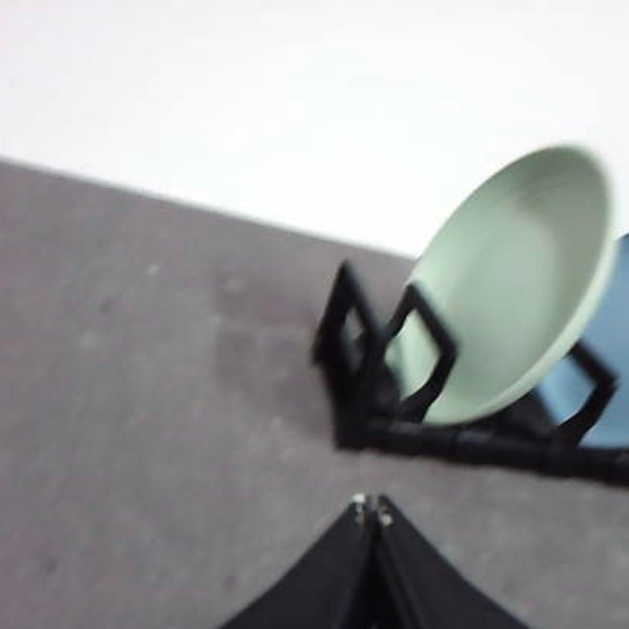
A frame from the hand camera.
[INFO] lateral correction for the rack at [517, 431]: right
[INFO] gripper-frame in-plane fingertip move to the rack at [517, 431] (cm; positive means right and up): 10.0, -13.4
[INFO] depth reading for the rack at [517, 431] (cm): 48.8
